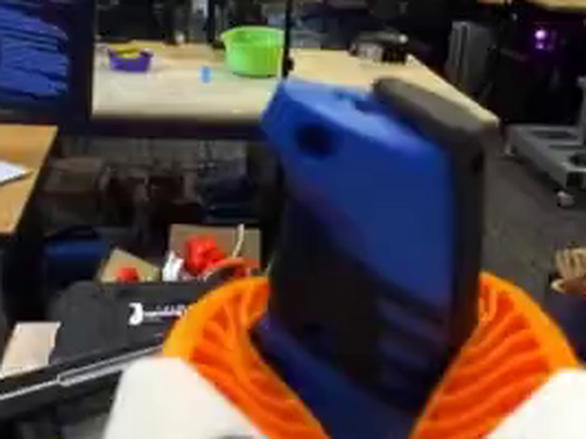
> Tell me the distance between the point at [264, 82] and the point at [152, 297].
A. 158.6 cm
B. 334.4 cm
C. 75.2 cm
A.
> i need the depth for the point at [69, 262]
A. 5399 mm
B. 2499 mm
B.
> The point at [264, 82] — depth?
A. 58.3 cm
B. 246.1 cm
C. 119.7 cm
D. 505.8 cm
B.
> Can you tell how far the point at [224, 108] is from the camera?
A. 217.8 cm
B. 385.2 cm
A.
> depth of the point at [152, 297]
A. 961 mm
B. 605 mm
A.
